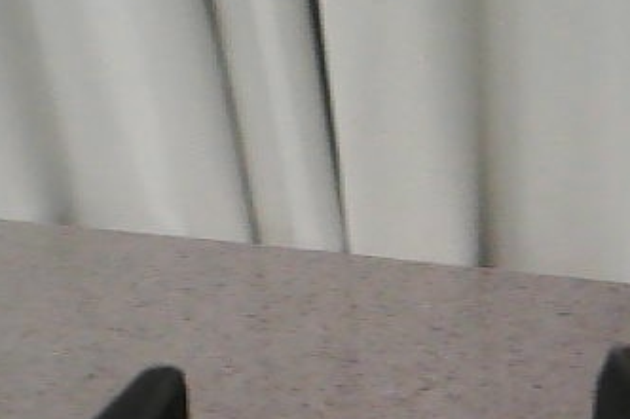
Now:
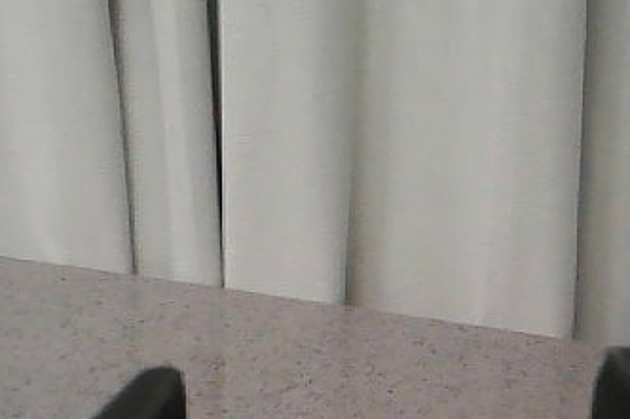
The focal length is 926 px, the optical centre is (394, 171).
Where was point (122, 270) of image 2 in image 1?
[242, 239]
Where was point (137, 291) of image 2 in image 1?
[257, 262]
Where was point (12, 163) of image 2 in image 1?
[117, 136]
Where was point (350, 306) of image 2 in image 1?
[486, 268]
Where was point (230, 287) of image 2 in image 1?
[355, 252]
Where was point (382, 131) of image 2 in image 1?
[506, 74]
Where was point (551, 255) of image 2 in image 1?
out of view
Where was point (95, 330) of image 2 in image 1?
[222, 322]
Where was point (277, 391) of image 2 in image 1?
[418, 392]
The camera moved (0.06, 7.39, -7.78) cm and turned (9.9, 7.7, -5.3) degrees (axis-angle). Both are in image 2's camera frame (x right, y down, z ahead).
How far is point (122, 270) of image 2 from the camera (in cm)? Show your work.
In image 1: (242, 239)
Lens distortion: small
Without the rotation = (242, 239) rotated by (-9.9, -7.7, 5.3) degrees = (90, 387)
Disparity in y = 387 - 270 = 117 px
Pixels from centre = 387 - 171 = 216 px
Depth = (focal length · move down - pixels from centre · move ahead) / disparity = (926 · 7.39 - 216 · (-7.78)) / 117 = (6843.14 - (-1680.48)) / 117 = 8523.62 / 117 = 72.9 cm
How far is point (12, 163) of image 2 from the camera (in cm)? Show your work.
In image 1: (117, 136)
Lens distortion: small
Without the rotation = (117, 136) rotated by (-9.9, -7.7, 5.3) degrees = (-30, 266)
Disparity in y = 266 - 163 = 103 px
Pixels from centre = 266 - 171 = 95 px
Depth = (focal length · move down - pixels from centre · move ahead) / disparity = (926 · 7.39 - 95 · (-7.78)) / 103 = (6843.14 - (-739.1)) / 103 = 7582.24 / 103 = 73.6 cm
